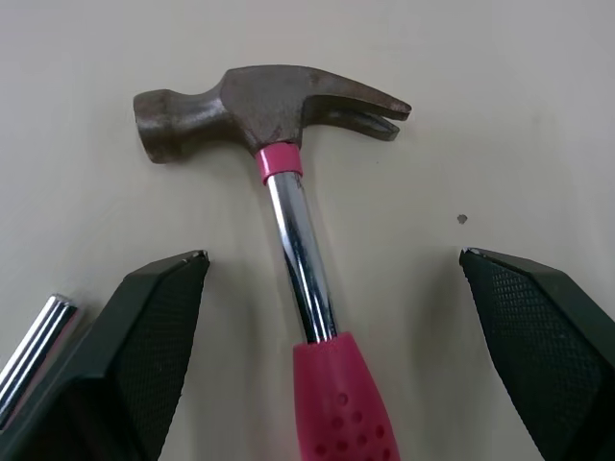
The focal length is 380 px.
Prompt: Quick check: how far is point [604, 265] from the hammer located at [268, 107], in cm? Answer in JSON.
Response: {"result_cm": 10.7}

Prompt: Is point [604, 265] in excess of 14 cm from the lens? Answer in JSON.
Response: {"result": false}

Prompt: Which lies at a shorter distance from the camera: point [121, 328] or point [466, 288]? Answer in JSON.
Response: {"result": "point [121, 328]"}

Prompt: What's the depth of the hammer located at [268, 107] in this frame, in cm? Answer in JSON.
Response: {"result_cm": 10.6}

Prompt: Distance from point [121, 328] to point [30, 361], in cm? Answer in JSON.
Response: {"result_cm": 5.0}

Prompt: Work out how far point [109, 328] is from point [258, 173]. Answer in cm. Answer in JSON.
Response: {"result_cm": 6.5}

